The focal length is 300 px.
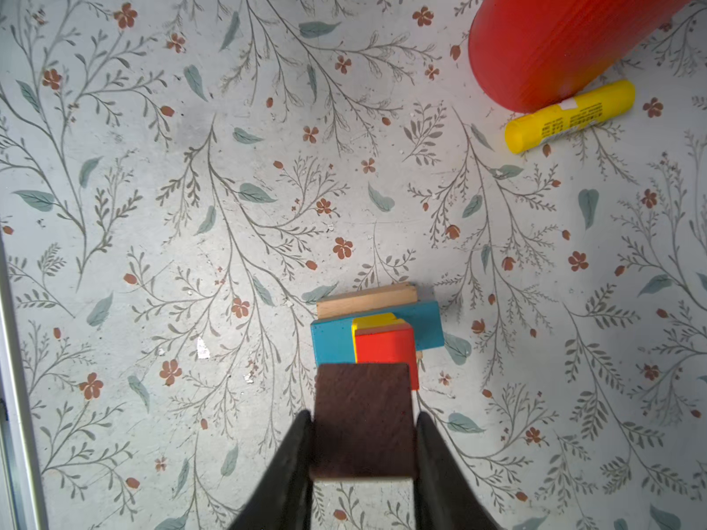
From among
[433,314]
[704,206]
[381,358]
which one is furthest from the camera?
[704,206]

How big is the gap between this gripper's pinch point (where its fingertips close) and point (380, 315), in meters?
0.106

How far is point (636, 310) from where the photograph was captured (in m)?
0.245

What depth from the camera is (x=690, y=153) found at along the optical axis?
0.801ft

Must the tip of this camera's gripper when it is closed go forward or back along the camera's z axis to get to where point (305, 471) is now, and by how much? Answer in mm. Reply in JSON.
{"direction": "back", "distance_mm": 21}

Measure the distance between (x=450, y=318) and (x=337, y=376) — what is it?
17.5 centimetres

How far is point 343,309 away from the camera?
22.0cm

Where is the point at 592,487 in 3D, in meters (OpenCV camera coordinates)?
(0.202, 0.175, 0.245)

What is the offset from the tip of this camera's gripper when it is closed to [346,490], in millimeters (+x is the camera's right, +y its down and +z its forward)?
(-8, 125, 153)

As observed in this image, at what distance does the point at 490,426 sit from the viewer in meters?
0.247

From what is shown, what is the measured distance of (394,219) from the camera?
9.79 inches

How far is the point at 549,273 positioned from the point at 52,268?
1.353 feet

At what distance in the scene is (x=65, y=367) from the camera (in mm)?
252

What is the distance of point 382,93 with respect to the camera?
249 millimetres

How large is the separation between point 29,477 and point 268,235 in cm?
26.3

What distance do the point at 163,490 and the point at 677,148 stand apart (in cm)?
51.0

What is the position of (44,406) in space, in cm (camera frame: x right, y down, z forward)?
(-24.8, 10.7, 25.2)

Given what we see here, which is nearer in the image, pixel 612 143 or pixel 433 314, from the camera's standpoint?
pixel 433 314

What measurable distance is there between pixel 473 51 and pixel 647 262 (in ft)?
0.738

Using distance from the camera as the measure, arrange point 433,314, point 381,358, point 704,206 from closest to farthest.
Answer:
point 381,358 → point 433,314 → point 704,206

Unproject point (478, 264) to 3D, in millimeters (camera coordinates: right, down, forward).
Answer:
(106, 0, 247)

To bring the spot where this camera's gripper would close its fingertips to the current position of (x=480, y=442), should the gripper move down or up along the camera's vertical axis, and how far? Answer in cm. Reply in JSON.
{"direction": "down", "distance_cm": 9.0}

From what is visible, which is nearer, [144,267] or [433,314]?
[433,314]

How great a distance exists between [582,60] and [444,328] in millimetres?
198

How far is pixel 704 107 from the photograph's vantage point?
244 millimetres

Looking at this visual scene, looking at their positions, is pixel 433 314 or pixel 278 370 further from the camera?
pixel 278 370

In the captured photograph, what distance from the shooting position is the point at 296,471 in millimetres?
70
